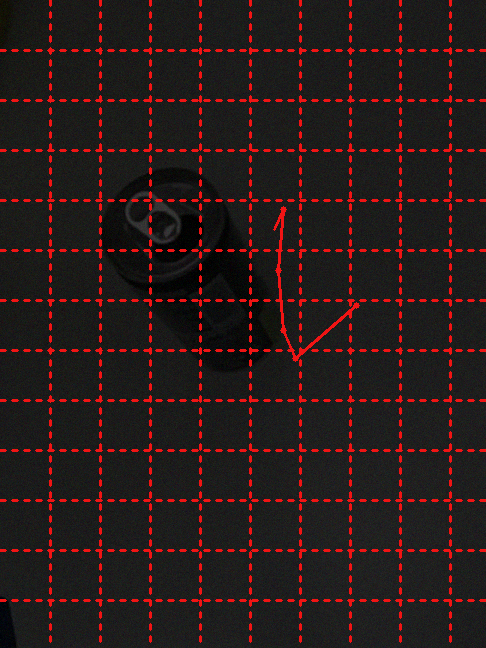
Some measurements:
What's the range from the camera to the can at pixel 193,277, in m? 0.292
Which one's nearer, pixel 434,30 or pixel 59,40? pixel 434,30
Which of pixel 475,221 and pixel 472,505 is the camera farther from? pixel 475,221
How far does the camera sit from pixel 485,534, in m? 0.313
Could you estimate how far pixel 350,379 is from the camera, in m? 0.360
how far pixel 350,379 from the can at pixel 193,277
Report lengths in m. 0.111
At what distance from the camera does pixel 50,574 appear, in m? 0.362
